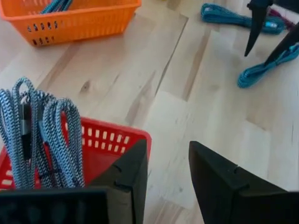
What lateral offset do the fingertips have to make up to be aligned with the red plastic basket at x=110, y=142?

left by 5.3 centimetres

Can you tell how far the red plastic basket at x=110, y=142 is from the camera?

20.2 centimetres

